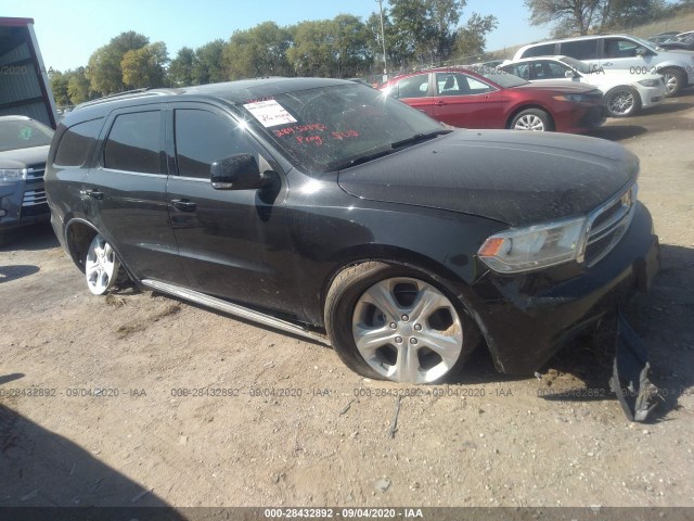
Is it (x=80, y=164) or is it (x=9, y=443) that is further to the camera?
(x=80, y=164)

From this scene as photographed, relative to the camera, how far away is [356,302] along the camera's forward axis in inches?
115

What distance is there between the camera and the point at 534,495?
2.21 meters

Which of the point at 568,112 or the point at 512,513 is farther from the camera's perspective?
the point at 568,112

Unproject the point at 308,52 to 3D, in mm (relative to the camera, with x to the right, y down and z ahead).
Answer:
(-4938, -26637, 69875)

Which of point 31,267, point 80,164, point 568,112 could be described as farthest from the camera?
point 568,112

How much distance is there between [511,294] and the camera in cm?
250

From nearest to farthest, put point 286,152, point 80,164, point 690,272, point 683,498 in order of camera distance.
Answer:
point 683,498
point 286,152
point 690,272
point 80,164

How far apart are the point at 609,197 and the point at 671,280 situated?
1.39 meters

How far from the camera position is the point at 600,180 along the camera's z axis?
2.79 meters

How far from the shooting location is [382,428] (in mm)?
2730

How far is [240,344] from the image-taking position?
3.76 m

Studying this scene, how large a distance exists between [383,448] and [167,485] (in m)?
1.03

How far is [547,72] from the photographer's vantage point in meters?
12.0

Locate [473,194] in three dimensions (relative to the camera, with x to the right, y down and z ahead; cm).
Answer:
(61, -32, 262)

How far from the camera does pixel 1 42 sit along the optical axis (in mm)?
14203

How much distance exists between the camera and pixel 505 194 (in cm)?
259

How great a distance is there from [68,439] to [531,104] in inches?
333

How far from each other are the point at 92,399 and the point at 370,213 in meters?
2.13

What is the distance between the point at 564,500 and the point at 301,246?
174 cm

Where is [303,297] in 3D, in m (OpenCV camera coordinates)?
(-0.26, 0.22, 3.17)

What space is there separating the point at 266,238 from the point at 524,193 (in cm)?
145

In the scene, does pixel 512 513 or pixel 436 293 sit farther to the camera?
pixel 436 293
